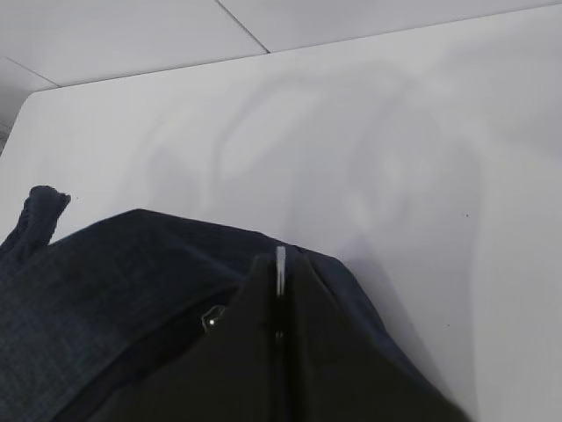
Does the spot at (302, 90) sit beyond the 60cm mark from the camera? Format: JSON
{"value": false}
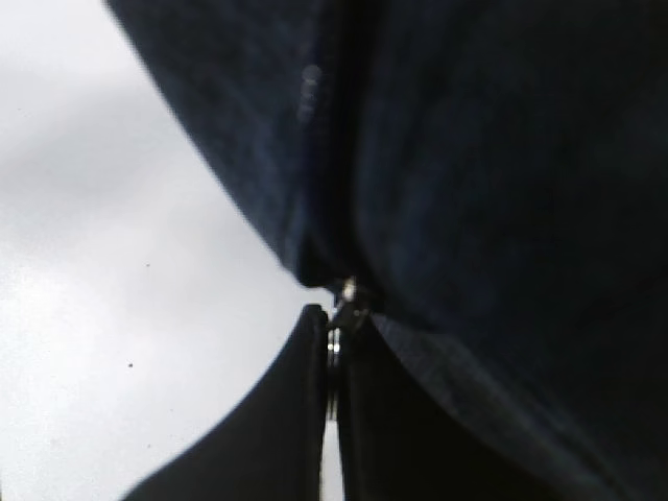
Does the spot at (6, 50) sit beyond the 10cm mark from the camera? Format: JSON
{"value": true}
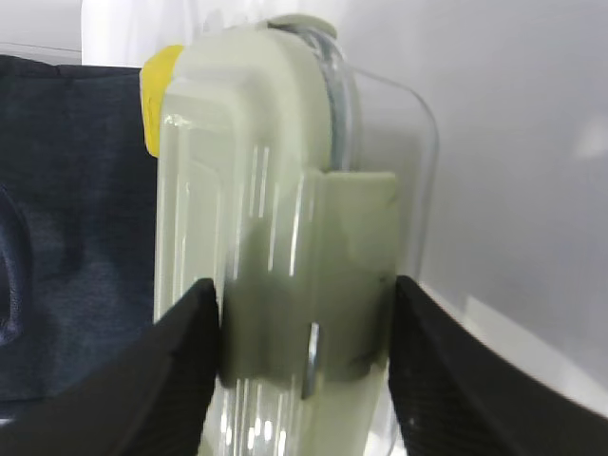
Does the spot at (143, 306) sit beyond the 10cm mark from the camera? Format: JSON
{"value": true}
